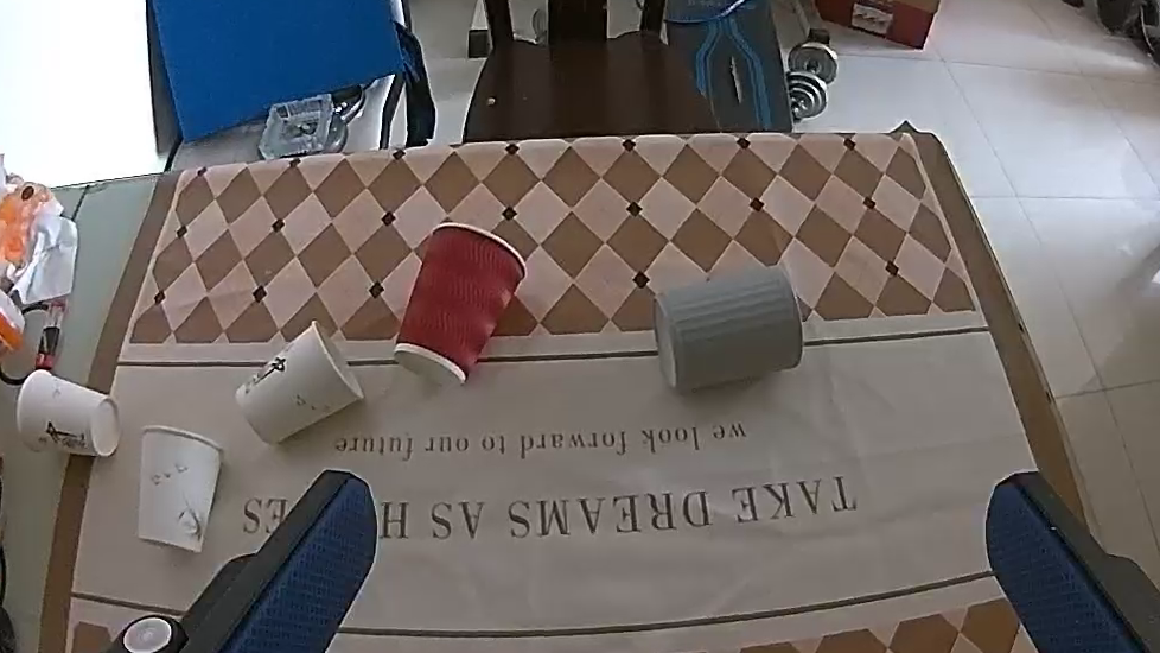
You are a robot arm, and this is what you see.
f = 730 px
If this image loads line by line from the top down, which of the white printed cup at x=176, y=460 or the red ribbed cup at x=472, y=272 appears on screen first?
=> The red ribbed cup.
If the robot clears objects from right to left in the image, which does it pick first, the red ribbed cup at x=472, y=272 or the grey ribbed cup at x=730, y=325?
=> The grey ribbed cup.
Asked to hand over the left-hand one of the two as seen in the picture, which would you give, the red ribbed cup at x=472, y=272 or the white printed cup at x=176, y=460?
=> The white printed cup.
